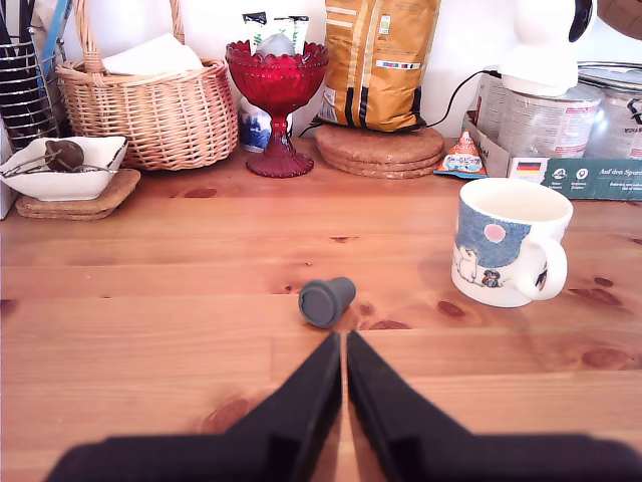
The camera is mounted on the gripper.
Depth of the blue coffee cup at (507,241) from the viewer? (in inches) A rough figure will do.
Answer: Looks like 14 inches.
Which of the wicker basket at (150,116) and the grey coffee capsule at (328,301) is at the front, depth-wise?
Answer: The grey coffee capsule, by the look of it.
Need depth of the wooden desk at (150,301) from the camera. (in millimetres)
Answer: Close to 379 millimetres.
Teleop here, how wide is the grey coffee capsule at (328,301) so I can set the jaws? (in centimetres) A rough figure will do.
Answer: I'd say 4 centimetres.
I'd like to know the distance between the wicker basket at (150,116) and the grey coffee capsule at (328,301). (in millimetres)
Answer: About 363 millimetres, straight-line.
